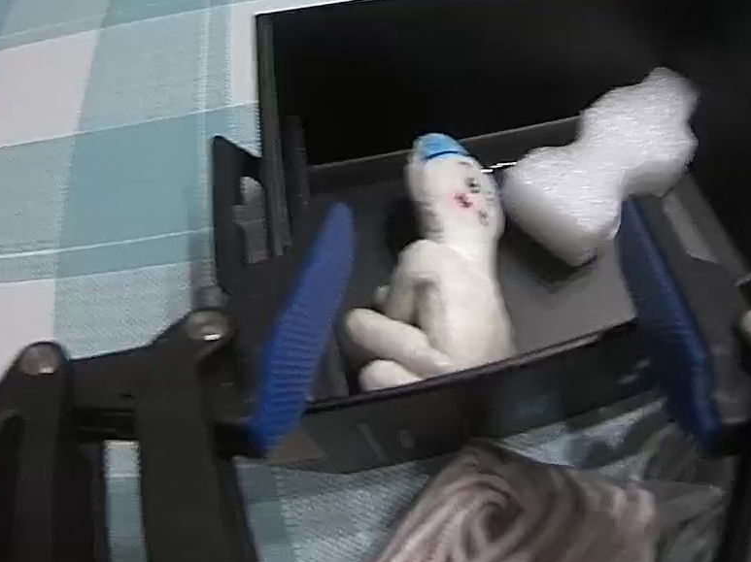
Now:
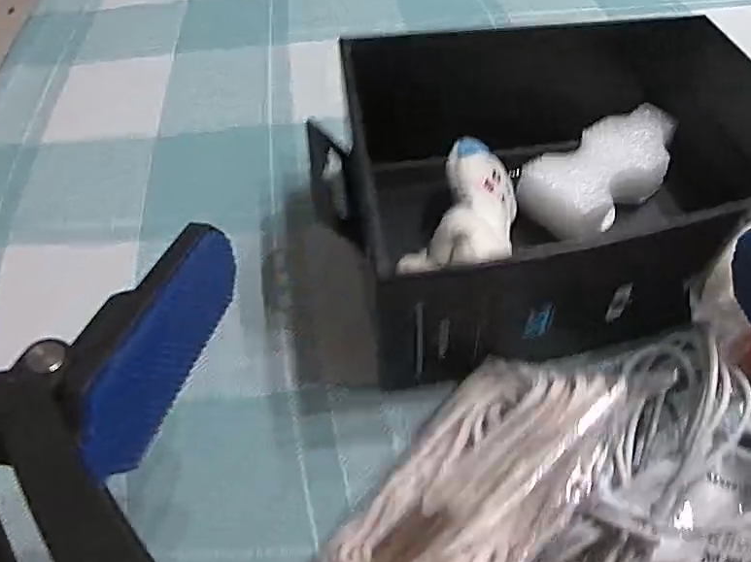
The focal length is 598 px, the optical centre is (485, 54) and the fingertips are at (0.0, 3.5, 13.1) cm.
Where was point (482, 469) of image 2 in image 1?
out of view
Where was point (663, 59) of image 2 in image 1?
[680, 12]
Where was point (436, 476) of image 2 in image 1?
out of view
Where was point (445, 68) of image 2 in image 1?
[400, 39]
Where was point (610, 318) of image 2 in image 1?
[625, 382]
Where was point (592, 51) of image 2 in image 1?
[592, 6]
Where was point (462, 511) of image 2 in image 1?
out of view
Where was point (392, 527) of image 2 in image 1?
out of view
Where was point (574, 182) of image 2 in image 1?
[575, 188]
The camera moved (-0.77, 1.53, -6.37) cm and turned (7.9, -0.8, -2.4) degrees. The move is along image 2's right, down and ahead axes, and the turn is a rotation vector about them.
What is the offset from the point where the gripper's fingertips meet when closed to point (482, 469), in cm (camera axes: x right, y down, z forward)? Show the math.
In image 1: out of view, so can't triangulate
Depth by eye ≈ 13.0 cm
Right of the camera ≈ -0.1 cm
Down from the camera ≈ 11.0 cm
Offset = (right, down, depth) - fingertips = (-0.1, 11.0, 13.0) - (0.0, 3.5, 13.1) = (-0.1, 7.5, -0.1) cm
Between the fingers? no
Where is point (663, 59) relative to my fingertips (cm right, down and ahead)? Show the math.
In image 1: (680, 12)
Lens distortion: small
With the camera's turn undone = (680, 12) rotated by (-7.9, 0.8, 2.4) degrees = (689, 103)
Parallax in y = 103 - 59 = 44 px
Pixels from centre = 103 - 54 = 49 px
Depth = (focal length × move down - pixels from centre × move ahead) / parallax = (598 × 1.53 - 49 × (-6.37)) / 44 = (914.94 - (-312.13)) / 44 = 1227.07 / 44 = 27.9 cm
Right of the camera ≈ 8.6 cm
Down from the camera ≈ 0.3 cm
Offset = (right, down, depth) - fingertips = (8.6, 0.3, 27.9) - (0.0, 3.5, 13.1) = (8.6, -3.2, 14.8) cm
Between the fingers? no
